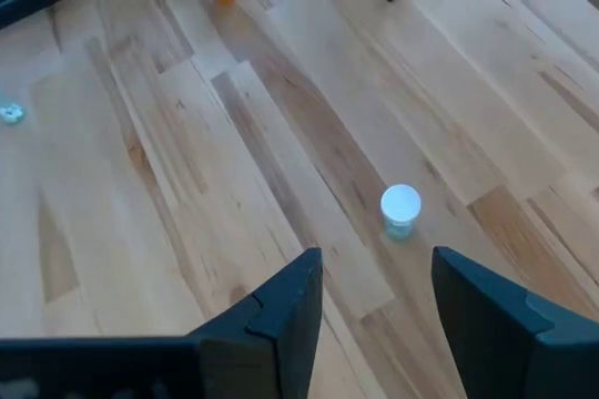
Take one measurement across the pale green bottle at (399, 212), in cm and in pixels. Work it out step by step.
Physical span ≈ 2.6 cm
Edges: (381, 212), (419, 212)
Span in pixels = 419 - 381 = 38 px
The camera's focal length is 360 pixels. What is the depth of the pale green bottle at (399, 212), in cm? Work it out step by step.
Depth = focal length × physical span / span in pixels = 360 × 2.6 / 38 = 24.6 cm
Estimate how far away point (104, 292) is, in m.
0.303
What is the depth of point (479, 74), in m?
0.340
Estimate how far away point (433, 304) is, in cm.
27.4
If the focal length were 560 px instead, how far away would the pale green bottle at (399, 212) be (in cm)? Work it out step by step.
Depth = focal length × physical span / span in pixels = 560 × 2.6 / 38 = 38.3 cm
